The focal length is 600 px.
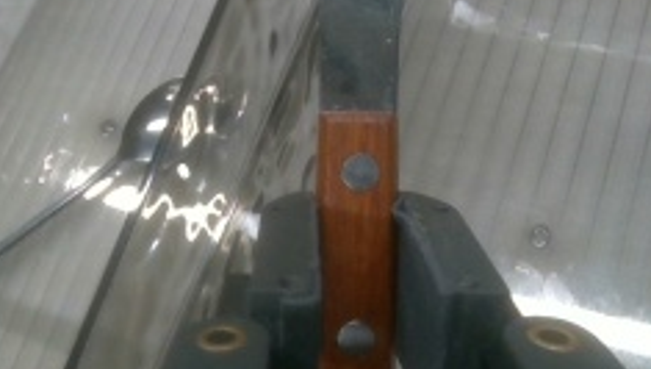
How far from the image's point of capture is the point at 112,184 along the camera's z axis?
0.817ft

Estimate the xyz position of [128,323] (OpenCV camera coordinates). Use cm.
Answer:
(-5.4, 3.8, 16.2)

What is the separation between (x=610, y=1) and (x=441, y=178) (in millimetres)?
98

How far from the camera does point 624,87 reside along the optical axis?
225 millimetres

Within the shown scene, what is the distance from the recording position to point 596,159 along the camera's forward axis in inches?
8.52

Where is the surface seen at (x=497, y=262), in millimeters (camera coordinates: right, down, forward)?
(59, 27, 209)

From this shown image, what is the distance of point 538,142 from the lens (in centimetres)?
22.3

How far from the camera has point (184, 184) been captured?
6.82 inches

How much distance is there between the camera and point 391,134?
0.275 ft

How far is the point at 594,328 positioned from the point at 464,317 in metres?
0.148

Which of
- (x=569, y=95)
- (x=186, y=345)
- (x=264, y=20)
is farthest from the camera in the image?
(x=569, y=95)

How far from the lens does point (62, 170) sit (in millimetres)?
256

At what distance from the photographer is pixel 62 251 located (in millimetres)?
241

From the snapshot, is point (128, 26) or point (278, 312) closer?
point (278, 312)

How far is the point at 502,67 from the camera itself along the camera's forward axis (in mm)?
236

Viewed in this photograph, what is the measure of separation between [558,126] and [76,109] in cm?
20.2

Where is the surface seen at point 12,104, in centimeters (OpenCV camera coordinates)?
(-14.6, -3.7, 27.5)

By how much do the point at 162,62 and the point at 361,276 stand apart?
8.29 inches

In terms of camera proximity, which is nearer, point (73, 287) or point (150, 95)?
point (73, 287)

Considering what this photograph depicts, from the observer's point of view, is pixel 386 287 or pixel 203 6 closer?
pixel 386 287

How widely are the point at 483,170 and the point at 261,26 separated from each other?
94mm

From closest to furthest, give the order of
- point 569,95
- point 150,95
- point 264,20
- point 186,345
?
1. point 186,345
2. point 264,20
3. point 569,95
4. point 150,95

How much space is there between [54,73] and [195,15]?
7.2 centimetres
